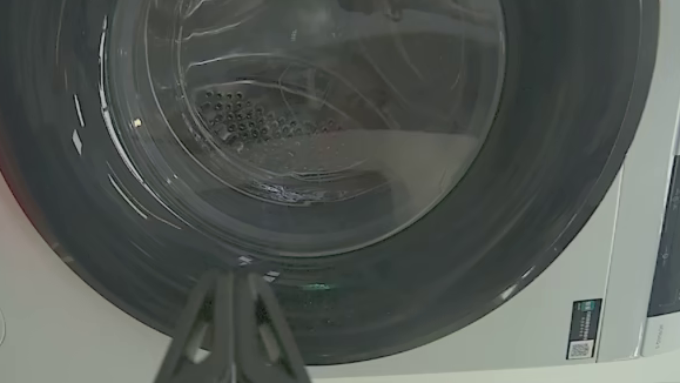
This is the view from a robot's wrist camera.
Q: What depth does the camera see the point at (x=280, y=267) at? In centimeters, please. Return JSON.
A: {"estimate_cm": 47.5}
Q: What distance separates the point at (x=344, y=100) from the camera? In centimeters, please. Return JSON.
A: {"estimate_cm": 47.3}
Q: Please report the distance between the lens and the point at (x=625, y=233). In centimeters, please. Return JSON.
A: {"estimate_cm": 52.6}
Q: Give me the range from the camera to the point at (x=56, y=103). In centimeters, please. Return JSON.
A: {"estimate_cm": 41.0}
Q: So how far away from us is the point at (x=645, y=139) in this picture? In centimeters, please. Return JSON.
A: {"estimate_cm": 49.7}
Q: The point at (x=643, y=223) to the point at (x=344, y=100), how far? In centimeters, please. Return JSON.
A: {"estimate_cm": 27.5}
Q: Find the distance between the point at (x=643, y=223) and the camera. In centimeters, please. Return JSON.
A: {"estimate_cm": 52.5}
